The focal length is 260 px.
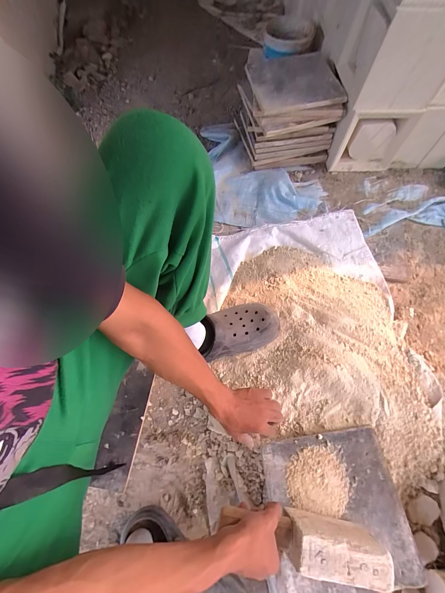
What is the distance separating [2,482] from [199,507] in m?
0.420

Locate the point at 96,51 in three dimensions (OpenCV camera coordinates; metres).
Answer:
(-0.498, -0.971, 1.042)

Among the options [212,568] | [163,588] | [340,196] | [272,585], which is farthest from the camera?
[340,196]

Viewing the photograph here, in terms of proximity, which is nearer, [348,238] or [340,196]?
[348,238]

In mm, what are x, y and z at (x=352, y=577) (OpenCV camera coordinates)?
(179, 388, 364)

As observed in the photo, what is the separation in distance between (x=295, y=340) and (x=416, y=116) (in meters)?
0.757

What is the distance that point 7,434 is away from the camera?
240 mm

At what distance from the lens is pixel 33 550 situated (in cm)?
28.9

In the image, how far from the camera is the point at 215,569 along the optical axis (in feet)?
1.062

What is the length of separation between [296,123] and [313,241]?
350 mm

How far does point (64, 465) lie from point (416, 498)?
65.2cm

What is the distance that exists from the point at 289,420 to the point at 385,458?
0.202 metres

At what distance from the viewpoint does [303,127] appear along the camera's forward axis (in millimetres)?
794

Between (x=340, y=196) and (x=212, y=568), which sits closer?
(x=212, y=568)

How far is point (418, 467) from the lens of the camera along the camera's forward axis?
21.21 inches

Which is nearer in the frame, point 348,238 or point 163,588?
point 163,588

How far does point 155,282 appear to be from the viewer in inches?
13.90

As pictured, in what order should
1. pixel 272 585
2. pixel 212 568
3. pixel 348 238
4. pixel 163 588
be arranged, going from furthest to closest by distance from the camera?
pixel 348 238 > pixel 272 585 > pixel 212 568 > pixel 163 588

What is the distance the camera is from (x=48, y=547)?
0.997 ft

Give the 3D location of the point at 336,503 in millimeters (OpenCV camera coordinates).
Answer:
(209, 380, 484)

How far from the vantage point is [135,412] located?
501mm

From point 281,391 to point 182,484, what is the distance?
0.287 metres

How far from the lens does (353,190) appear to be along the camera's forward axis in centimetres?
87.6
